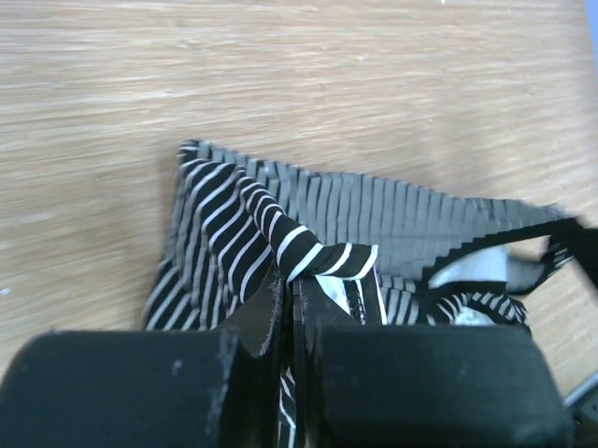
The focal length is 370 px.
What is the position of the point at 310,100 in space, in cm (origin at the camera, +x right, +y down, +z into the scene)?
(0.9, -10.8, 31.3)

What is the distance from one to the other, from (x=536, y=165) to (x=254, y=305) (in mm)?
482

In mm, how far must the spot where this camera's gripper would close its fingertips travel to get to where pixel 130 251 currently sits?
146

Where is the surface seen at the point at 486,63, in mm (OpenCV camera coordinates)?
(217, -189, 422)

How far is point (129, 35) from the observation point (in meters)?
0.25

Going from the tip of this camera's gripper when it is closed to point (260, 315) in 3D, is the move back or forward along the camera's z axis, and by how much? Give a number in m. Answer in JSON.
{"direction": "back", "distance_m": 0.059}

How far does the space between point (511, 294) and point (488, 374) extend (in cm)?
36.2

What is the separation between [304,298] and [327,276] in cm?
2.8

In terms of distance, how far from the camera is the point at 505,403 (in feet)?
0.10

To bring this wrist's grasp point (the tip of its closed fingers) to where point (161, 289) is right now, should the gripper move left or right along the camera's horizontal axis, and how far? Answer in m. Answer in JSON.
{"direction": "left", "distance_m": 0.089}

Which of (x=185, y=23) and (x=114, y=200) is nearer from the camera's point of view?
(x=114, y=200)

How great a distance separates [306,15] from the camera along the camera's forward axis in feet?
1.04

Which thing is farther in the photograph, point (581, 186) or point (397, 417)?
point (581, 186)

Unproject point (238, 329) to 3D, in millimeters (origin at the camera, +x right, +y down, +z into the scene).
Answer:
(-14, 23, 81)

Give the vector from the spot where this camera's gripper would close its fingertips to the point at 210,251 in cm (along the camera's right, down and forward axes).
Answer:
(-4.8, -0.4, 6.2)

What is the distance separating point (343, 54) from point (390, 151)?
0.10m

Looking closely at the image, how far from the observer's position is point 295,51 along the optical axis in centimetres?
31.0

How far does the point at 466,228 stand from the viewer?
323 millimetres

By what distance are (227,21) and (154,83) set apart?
0.08 metres

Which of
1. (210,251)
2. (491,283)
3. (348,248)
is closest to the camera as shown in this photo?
(348,248)

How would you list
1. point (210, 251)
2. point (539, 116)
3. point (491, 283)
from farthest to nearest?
point (539, 116) > point (491, 283) > point (210, 251)

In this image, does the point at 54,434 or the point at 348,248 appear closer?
the point at 54,434

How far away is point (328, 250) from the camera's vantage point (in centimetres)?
13.2

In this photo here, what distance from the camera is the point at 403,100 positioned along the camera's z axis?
361mm

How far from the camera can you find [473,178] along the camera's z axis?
1.315 ft

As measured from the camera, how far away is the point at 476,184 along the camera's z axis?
1.321 feet

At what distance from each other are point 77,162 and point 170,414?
250mm
